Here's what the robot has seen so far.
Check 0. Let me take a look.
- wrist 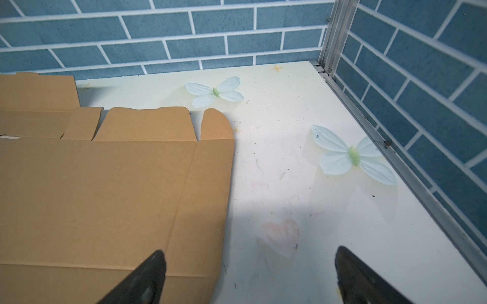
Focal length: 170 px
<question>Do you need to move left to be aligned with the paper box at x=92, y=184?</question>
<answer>yes</answer>
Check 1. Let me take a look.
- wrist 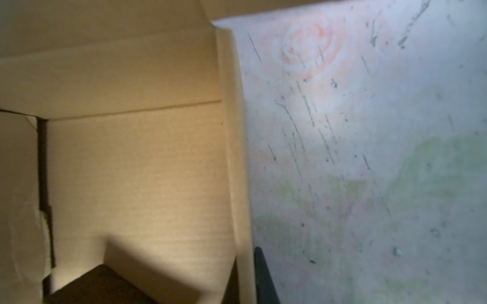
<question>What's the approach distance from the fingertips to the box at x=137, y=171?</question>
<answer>33 millimetres</answer>
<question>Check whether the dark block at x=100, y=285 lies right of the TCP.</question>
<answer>no</answer>
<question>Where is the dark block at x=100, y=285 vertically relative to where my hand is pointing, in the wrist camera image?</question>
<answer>down 16 millimetres</answer>
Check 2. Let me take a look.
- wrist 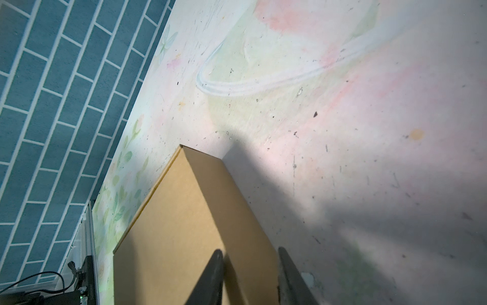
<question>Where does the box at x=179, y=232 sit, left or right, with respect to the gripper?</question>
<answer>left</answer>
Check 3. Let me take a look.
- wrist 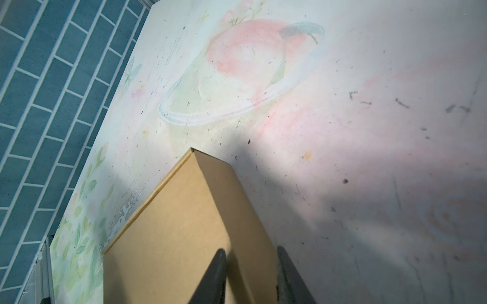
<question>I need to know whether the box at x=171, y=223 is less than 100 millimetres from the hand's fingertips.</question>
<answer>yes</answer>
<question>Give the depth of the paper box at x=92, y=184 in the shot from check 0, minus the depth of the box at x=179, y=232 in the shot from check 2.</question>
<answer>78 millimetres</answer>
